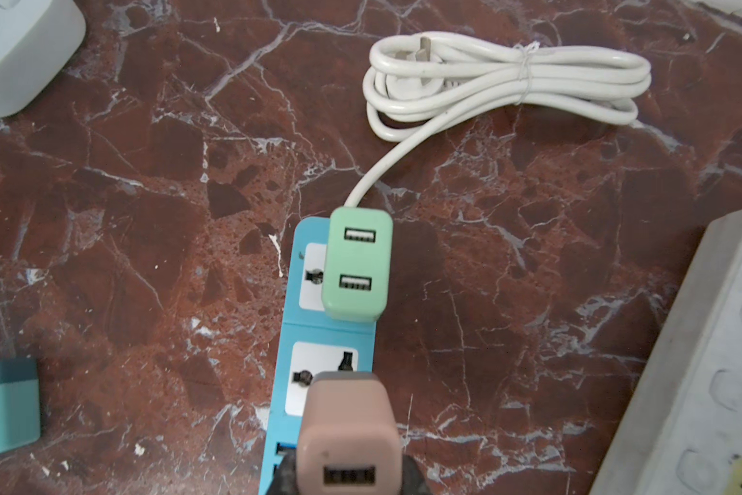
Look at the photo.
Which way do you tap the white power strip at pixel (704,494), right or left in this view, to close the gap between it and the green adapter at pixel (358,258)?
left
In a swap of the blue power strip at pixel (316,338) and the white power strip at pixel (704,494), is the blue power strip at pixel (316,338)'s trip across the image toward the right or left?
right
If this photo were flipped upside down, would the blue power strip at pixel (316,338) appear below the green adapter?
no
